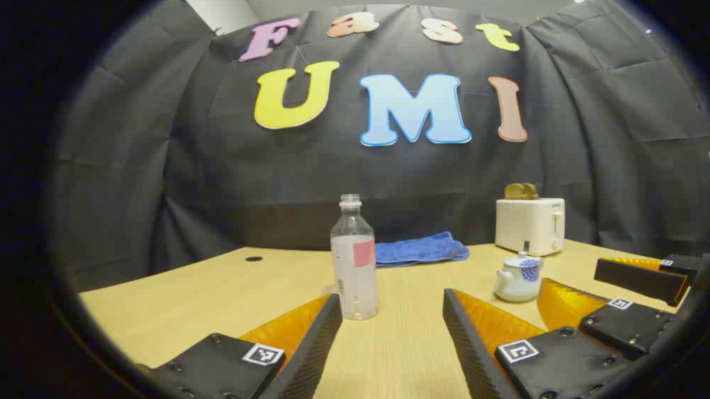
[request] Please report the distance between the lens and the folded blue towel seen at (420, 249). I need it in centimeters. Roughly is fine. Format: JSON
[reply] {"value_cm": 59}
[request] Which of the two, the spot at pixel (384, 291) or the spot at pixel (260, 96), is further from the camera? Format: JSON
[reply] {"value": "spot at pixel (260, 96)"}
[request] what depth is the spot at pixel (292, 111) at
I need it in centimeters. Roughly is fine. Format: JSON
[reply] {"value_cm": 77}
